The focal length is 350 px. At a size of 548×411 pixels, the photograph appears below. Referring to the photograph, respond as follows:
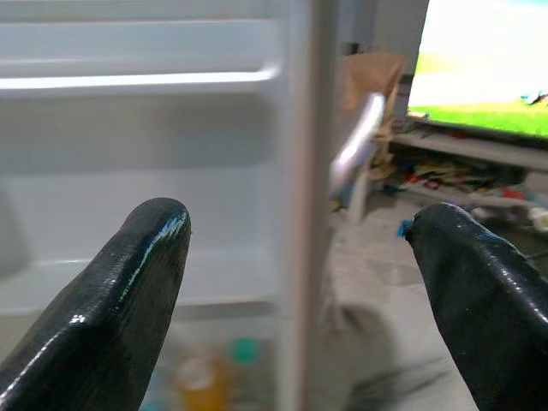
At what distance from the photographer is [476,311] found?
0.237ft

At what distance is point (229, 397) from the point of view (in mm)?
436

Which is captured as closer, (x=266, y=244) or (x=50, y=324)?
(x=50, y=324)

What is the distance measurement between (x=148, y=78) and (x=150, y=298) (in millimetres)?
201

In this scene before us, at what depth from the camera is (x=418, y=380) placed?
920 millimetres

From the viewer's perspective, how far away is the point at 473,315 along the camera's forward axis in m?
0.073

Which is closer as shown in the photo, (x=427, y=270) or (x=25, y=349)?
(x=25, y=349)

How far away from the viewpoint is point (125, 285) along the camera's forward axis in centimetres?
6.2

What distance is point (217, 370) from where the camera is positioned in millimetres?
420

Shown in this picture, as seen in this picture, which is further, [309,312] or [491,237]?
[309,312]

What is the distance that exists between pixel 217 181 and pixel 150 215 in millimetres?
232

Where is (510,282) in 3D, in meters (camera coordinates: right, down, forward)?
(0.045, 0.015, 0.065)

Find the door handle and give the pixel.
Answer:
(355,145)

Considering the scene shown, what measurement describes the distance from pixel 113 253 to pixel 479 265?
0.246 ft

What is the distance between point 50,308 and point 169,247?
0.027 m

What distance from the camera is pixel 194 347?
0.404 meters

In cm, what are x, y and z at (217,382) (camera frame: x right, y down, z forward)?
(-6.8, 22.3, 42.7)

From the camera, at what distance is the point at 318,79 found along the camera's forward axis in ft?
0.741
